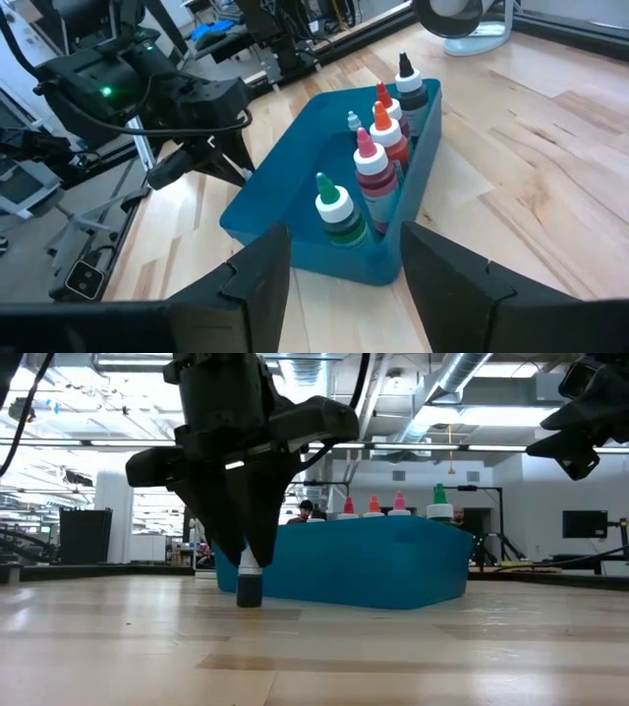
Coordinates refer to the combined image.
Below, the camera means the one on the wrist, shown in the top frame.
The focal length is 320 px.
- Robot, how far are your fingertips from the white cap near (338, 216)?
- Approximately 0.137 meters
